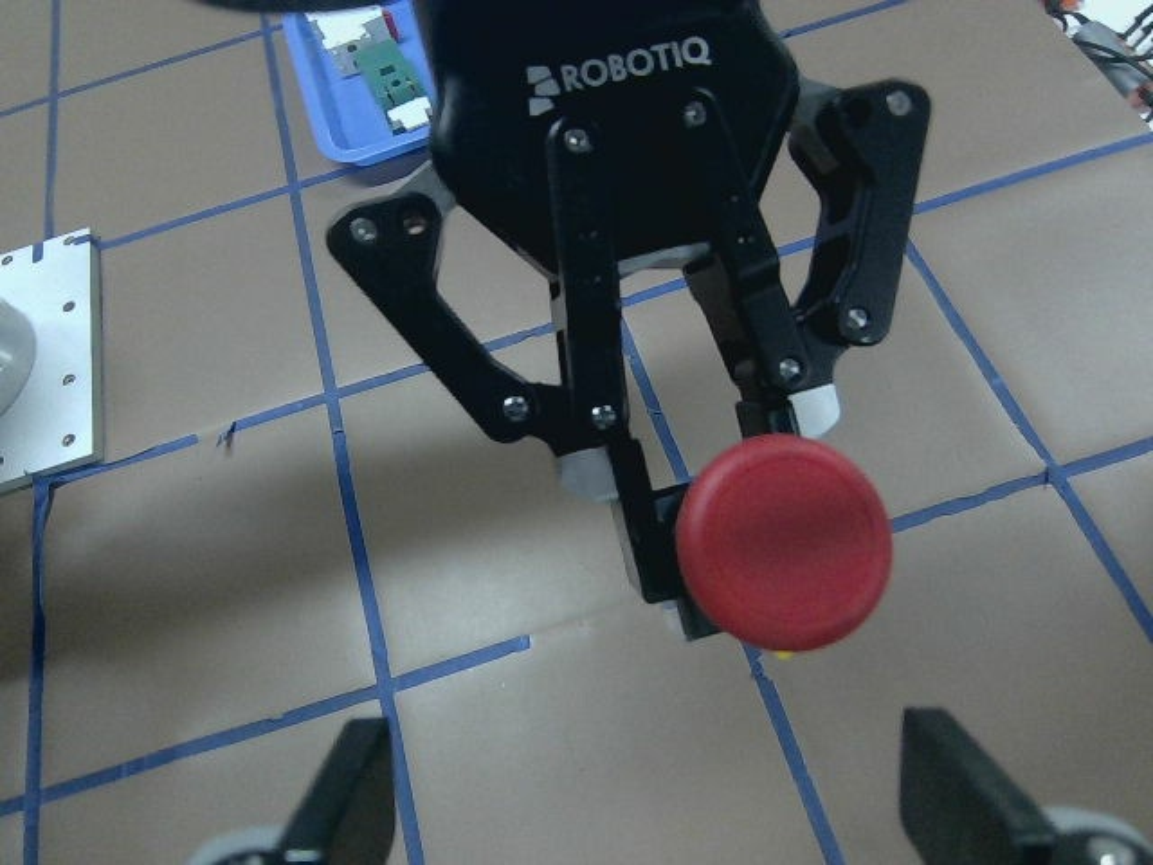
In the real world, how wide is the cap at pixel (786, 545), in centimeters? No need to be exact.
About 4 centimeters.
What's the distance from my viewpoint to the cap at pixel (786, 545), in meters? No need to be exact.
About 0.16 meters.
